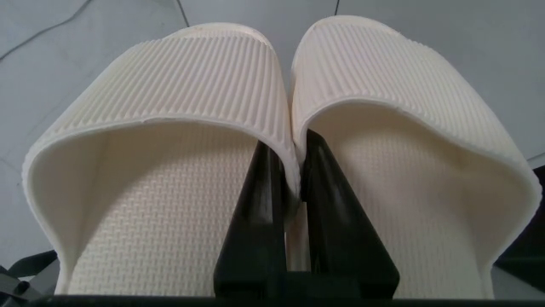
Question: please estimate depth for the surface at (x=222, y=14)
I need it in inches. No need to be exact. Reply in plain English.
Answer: The surface at (x=222, y=14) appears at a camera distance of 24 in.

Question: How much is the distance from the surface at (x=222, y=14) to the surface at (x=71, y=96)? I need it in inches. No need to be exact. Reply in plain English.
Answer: The 3D distance between the surface at (x=222, y=14) and the surface at (x=71, y=96) comes to 18 in.

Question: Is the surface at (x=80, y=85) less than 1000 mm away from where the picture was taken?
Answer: Yes.

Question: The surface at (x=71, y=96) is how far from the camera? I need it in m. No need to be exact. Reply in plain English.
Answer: Along the camera's viewing axis, the surface at (x=71, y=96) is 0.72 m out.

